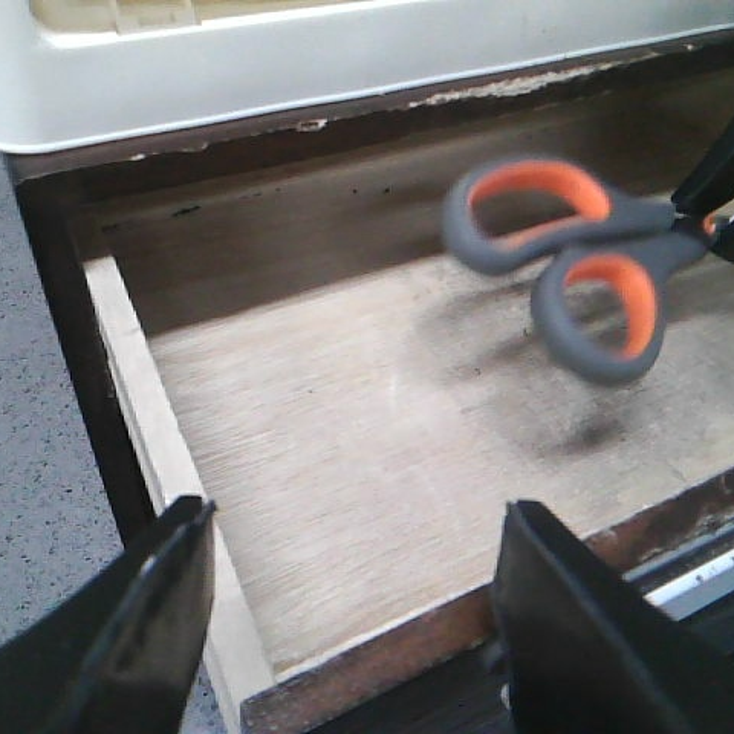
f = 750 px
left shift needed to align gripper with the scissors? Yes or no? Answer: no
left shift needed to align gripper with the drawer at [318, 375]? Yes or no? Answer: yes
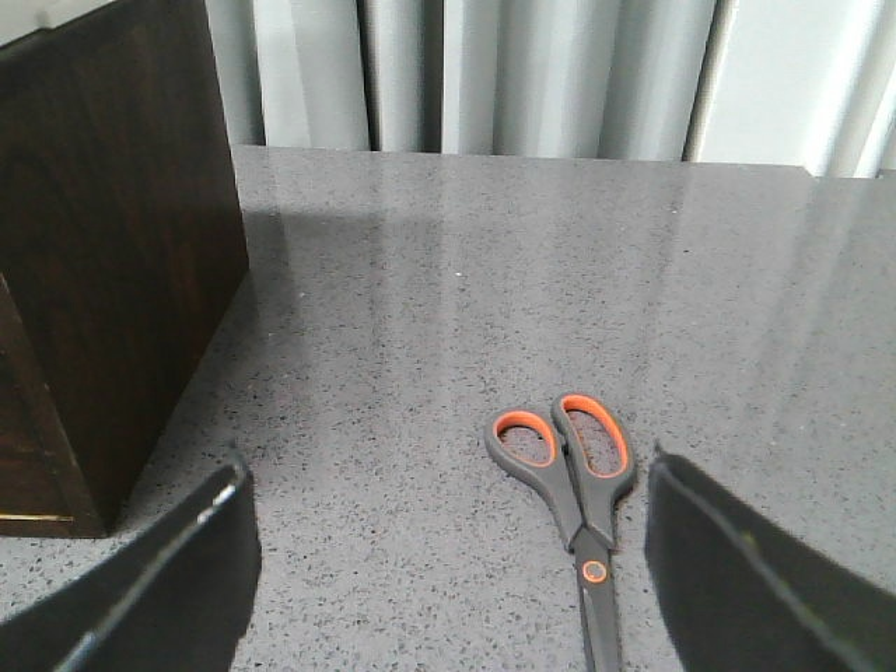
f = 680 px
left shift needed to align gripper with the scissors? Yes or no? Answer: no
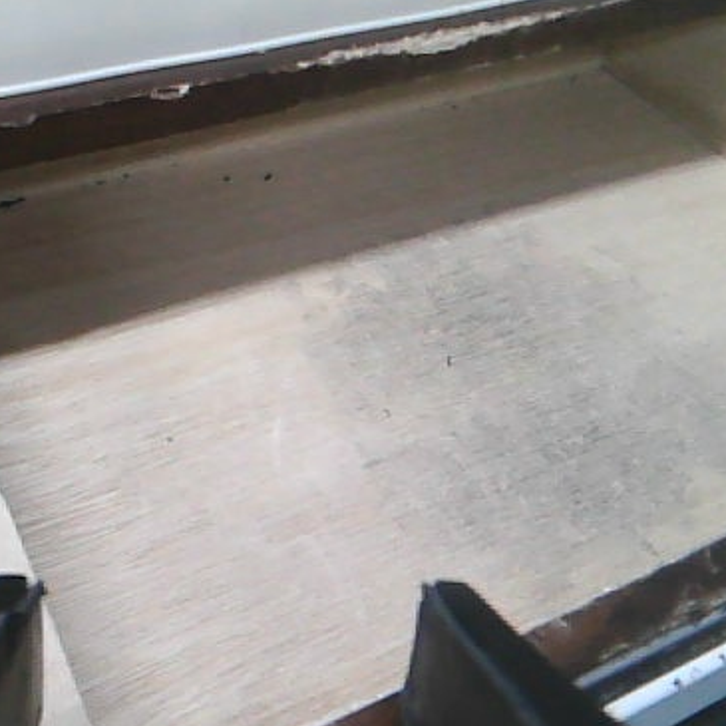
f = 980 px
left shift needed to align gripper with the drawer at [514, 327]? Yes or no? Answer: no
